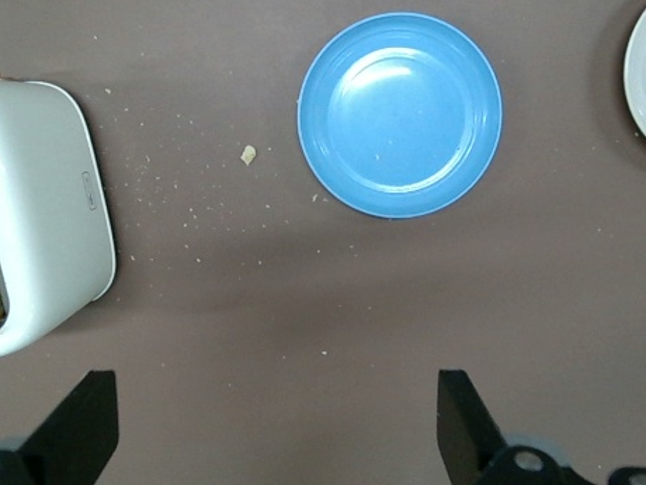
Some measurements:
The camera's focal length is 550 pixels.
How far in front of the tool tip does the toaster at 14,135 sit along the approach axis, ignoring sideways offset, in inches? Close to 10.5 inches.
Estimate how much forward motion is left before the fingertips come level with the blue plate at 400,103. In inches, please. Around 15.3 inches to go.
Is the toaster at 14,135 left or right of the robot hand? Pretty sure it's left.
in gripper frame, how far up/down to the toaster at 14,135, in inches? The gripper should go 2.8 inches up.
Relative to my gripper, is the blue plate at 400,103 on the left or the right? Confirmed: right.
